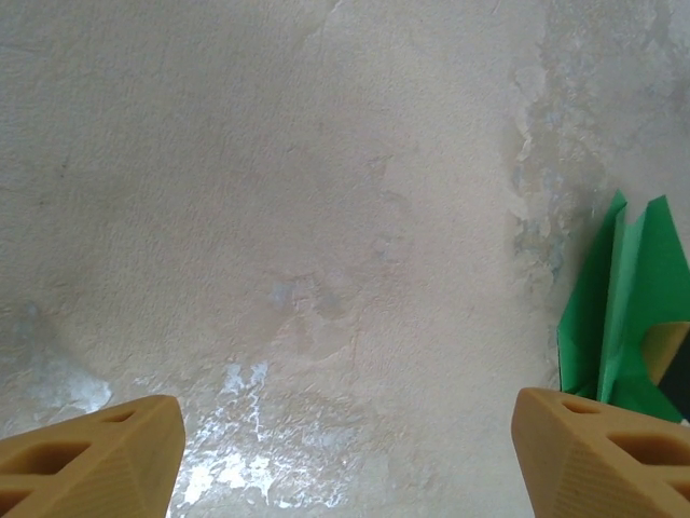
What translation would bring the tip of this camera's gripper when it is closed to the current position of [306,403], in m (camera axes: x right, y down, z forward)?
(-0.013, 0.020, 0.061)

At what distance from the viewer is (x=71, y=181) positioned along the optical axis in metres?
0.113

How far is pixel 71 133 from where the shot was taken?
0.370 feet

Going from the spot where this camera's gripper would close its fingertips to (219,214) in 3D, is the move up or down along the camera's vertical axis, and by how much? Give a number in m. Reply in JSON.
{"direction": "up", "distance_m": 0.048}

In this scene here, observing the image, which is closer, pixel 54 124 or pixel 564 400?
pixel 564 400

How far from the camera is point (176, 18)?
0.124m

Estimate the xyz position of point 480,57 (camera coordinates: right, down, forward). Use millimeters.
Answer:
(63, -89, 188)

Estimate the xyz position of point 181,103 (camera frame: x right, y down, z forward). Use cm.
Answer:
(-4.8, -4.6, 12.6)

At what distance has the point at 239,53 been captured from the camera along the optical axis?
0.439 feet

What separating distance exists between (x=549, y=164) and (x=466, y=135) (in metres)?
0.062

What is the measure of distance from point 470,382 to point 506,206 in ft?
0.282

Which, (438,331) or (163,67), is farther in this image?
(438,331)

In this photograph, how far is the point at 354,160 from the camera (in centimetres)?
15.8

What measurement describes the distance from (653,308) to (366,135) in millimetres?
194

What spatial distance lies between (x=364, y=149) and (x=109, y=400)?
11.9 centimetres

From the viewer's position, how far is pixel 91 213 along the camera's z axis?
0.381ft

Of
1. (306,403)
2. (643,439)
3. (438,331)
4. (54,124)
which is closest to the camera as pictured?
(643,439)

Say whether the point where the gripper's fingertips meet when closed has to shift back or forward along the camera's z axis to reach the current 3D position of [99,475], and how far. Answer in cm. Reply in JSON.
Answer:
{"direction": "back", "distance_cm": 2.9}

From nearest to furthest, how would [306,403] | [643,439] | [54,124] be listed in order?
[643,439] → [54,124] → [306,403]

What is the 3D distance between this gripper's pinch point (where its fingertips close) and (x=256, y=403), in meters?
0.061

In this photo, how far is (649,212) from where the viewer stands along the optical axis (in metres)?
0.249

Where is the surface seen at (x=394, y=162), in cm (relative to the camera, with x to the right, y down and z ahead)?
(2.1, -3.7, 16.7)

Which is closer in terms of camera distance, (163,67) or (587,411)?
(587,411)

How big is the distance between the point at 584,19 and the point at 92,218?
0.258 metres

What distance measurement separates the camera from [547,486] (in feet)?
0.265

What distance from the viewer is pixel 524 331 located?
21.7cm

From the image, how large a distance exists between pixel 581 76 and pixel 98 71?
0.233 meters
